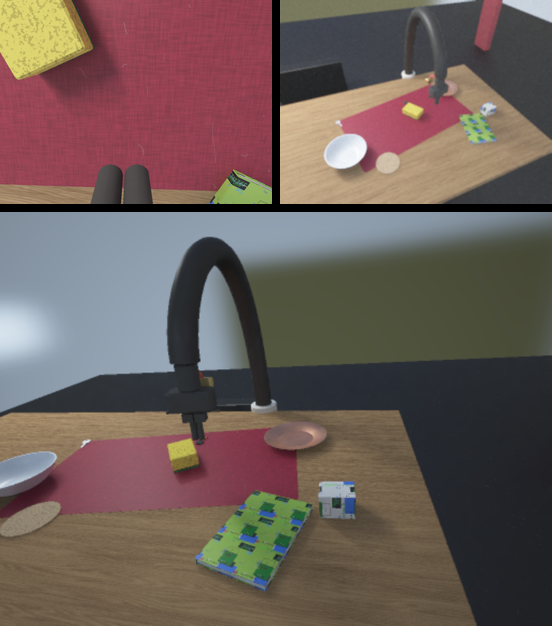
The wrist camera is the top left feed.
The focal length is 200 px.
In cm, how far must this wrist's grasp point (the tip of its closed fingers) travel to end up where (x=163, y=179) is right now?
13.8

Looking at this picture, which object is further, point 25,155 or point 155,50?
point 25,155

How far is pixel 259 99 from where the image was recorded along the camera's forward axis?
200 mm

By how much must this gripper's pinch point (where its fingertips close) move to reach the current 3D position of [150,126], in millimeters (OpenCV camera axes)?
(22, -13, 105)

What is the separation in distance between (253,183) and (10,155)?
0.882 ft

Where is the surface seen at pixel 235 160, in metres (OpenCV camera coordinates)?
(0.110, 0.065, 0.220)

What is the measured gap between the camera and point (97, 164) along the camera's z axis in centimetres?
22.3

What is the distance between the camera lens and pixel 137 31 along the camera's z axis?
0.184 meters

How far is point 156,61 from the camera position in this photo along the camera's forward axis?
191mm

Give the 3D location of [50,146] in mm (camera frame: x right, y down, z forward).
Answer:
(-94, 49, 218)

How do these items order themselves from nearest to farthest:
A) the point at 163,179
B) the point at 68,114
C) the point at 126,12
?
the point at 126,12, the point at 68,114, the point at 163,179

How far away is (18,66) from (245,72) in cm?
20.3

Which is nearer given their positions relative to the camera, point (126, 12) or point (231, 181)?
point (126, 12)

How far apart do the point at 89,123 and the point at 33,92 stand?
2.53 inches

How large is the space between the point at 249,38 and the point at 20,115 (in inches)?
9.46

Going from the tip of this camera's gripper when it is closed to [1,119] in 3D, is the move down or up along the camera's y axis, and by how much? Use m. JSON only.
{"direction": "up", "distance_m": 0.021}

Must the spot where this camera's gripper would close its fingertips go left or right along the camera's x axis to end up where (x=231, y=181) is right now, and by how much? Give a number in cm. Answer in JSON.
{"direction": "right", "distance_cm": 11.1}

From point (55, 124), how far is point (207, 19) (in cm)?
18.3

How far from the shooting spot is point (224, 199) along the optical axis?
0.724 ft

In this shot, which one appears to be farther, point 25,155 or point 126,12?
point 25,155

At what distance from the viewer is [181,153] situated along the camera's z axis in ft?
0.716

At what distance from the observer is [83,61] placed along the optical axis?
0.631ft

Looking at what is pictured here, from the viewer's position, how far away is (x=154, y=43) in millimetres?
187

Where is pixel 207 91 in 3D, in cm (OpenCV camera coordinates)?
(7.2, -1.0, 19.9)

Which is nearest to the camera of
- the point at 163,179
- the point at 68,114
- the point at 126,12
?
the point at 126,12

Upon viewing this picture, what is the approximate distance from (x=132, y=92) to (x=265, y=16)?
139 mm

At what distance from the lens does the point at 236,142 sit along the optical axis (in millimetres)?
214
